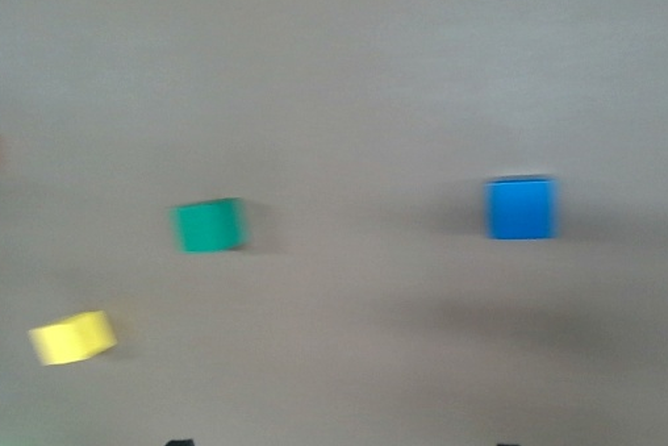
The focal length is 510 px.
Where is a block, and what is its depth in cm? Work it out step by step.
Pixel: (78, 338)
Opposite edges: (66, 319), (79, 359)
Size in the image = √((79 − 66)² + (359 − 319)²) = 42 px
Real size ≈ 5.2 cm
Depth = focal length × real size / size in the image = 510 × 5.2 / 42 = 63.1 cm
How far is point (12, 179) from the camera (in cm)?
63.5
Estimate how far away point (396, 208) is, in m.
0.503
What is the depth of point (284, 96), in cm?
50.4
